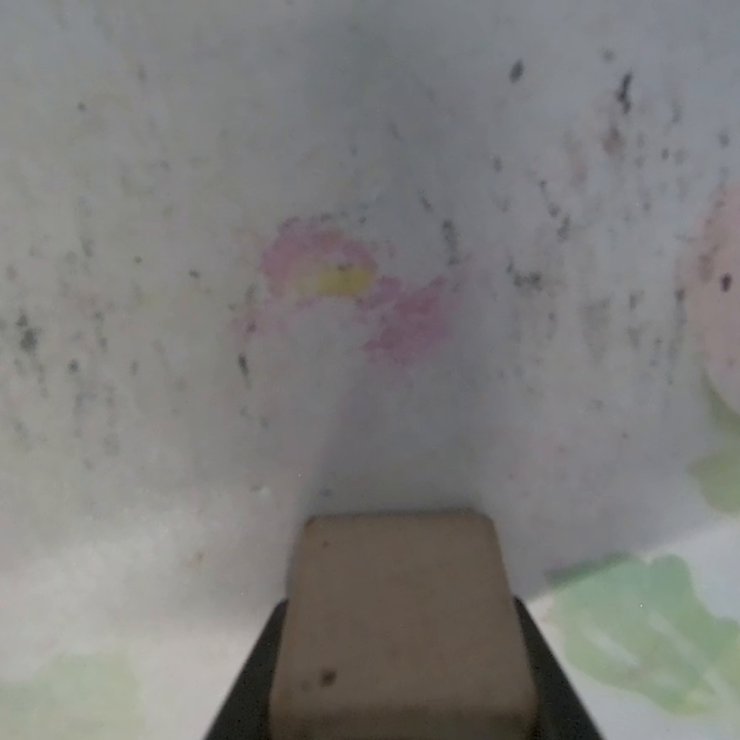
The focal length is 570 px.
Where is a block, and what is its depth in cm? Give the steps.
Location: (403, 688)
Edge pixels: (280, 648), (524, 648)
Apparent span = 524 - 280 = 244 px
True span ≈ 3.1 cm
Depth = focal length · true span / apparent span = 570 · 3.1 / 244 = 7.2 cm
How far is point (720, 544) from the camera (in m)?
0.100
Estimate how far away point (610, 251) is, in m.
0.081
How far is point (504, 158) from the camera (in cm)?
7.6
